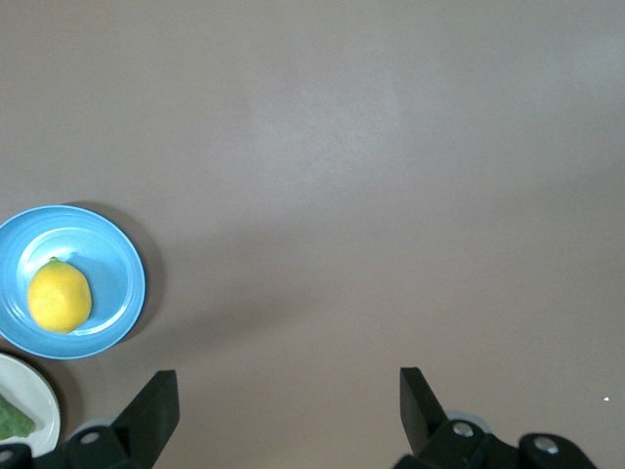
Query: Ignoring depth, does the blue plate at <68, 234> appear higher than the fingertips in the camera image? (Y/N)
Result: Y.
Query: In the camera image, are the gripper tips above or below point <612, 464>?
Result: Above.
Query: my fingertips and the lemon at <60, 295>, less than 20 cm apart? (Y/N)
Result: N.
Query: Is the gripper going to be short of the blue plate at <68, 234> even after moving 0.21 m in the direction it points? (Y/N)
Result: Y.
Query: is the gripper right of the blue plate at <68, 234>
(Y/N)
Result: Y.
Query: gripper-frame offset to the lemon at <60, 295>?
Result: 28.2 cm left / 4.1 cm down / 27.1 cm forward.
